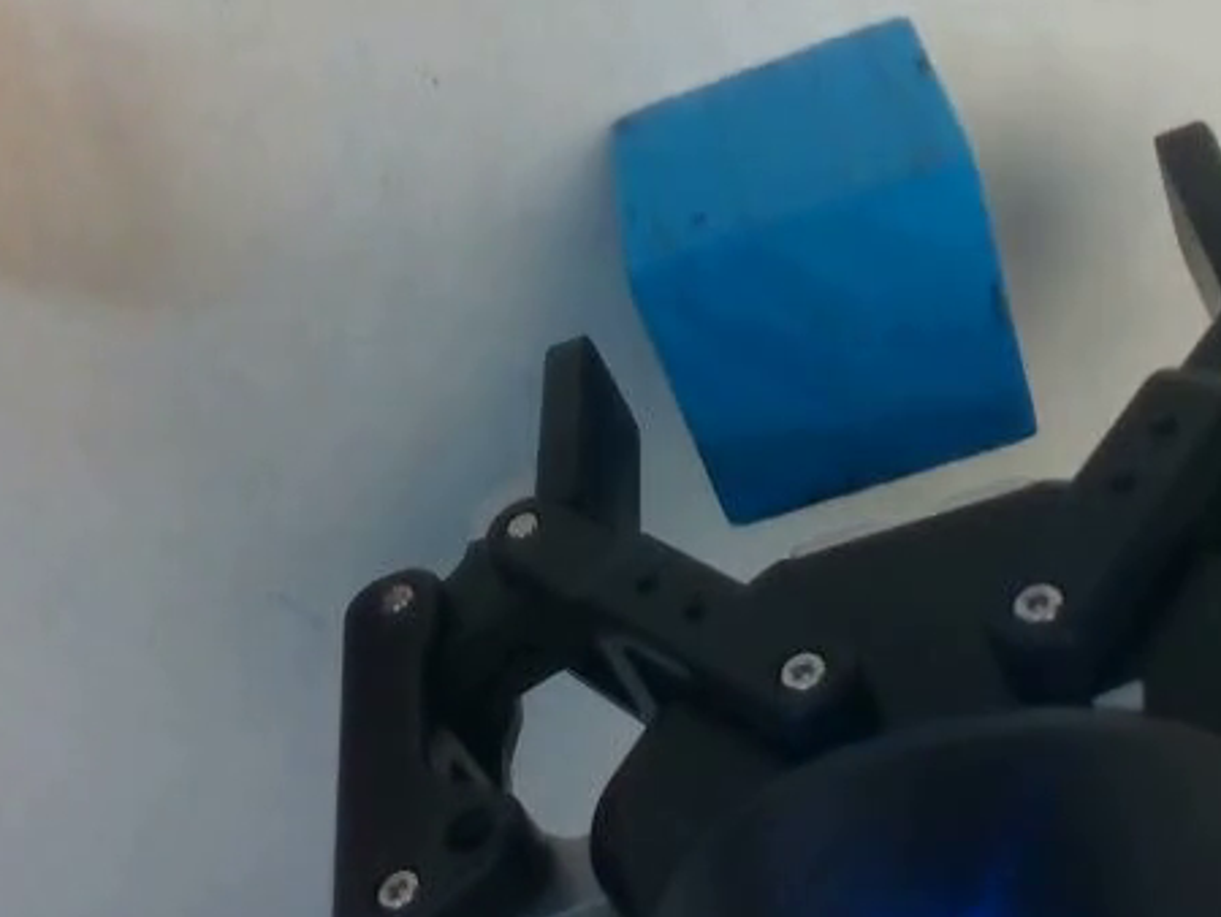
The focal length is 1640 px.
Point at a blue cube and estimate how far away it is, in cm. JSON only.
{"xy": [804, 215], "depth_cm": 22.0}
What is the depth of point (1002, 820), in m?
0.115
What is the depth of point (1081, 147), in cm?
27.0
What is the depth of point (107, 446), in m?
0.294
